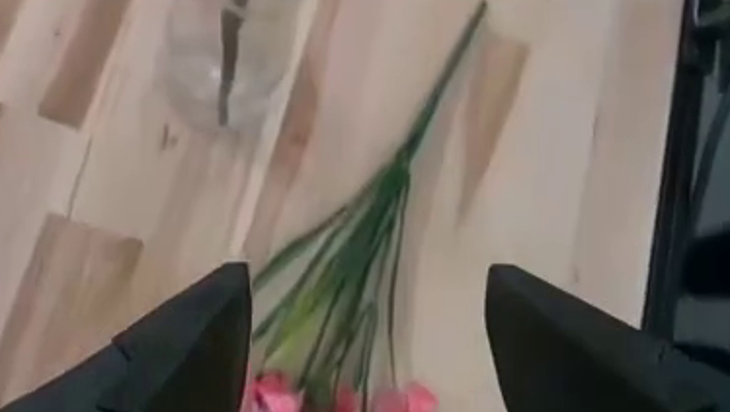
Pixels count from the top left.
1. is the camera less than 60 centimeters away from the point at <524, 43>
yes
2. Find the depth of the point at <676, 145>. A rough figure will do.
42 centimeters
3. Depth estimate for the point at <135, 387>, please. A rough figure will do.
6 centimeters
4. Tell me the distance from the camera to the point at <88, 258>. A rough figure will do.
28 centimeters
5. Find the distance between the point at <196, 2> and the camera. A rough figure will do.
32 centimeters
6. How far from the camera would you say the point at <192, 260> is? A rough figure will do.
30 centimeters
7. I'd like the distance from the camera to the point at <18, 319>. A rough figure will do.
27 centimeters
